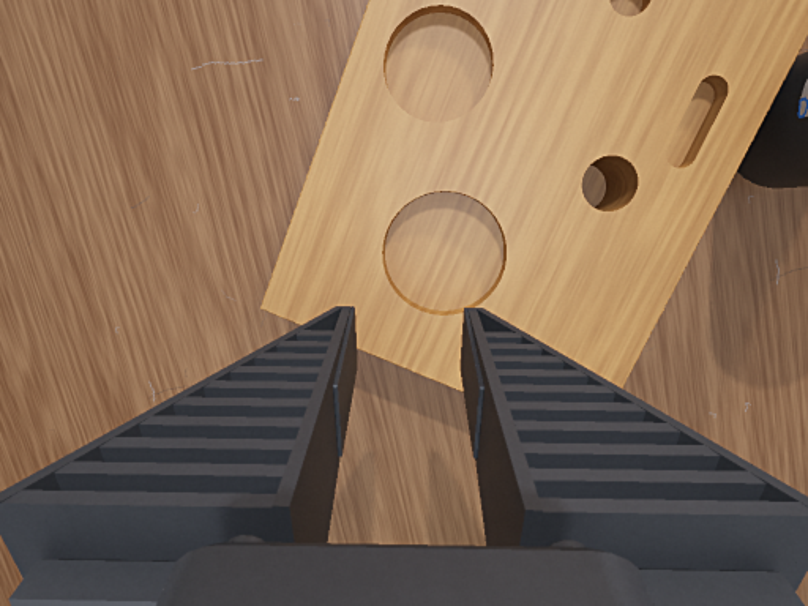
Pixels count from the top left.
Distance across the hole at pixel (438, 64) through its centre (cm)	4
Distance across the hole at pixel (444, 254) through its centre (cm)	5
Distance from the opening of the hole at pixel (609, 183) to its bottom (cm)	4
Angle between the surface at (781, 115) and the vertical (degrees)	0
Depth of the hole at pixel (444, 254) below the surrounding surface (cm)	1
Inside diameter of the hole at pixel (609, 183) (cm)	2
